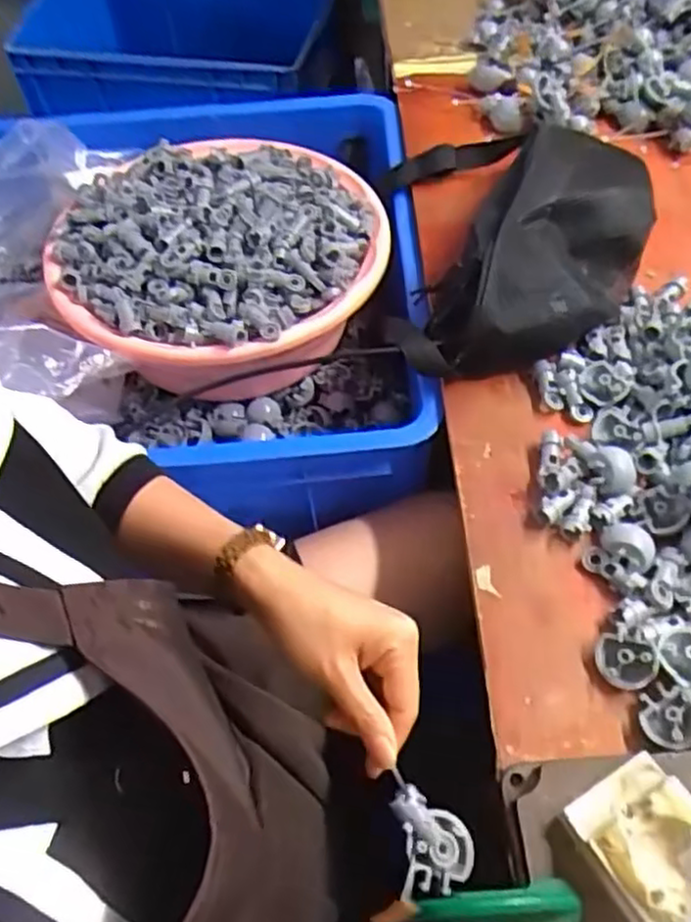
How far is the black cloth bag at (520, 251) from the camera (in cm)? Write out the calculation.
Edge pixels: (386, 185), (651, 185)
Real size: about 23.0 cm
Size in pixels = 651 - 386 = 265 px
Focal length: about 720 px
Distance = focal length * real size / size in pixels = 720 * 23.0 / 265 = 62.5 cm
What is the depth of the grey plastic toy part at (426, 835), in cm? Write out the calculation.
Edge pixels: (395, 769), (413, 899)
Real size: about 7.2 cm
Size in pixels = sqrt((413 - 395)^2 + (899 - 769)^2) = 131 px
Distance = focal length * real size / size in pixels = 720 * 7.2 / 131 = 39.6 cm
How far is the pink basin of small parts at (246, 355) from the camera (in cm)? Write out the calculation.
Edge pixels: (42, 264), (389, 264)
Real size: about 35.8 cm
Size in pixels = 389 - 42 = 347 px
Distance = focal length * real size / size in pixels = 720 * 35.8 / 347 = 74.3 cm
